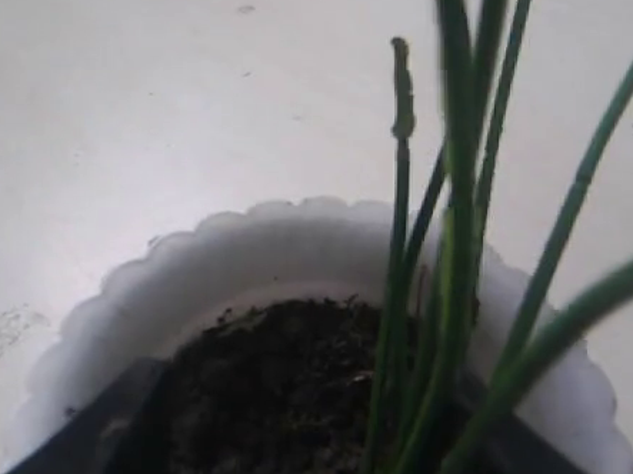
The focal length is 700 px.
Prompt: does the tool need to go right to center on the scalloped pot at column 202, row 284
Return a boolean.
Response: False

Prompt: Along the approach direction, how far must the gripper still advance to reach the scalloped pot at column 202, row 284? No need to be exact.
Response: Around 2 in to go.

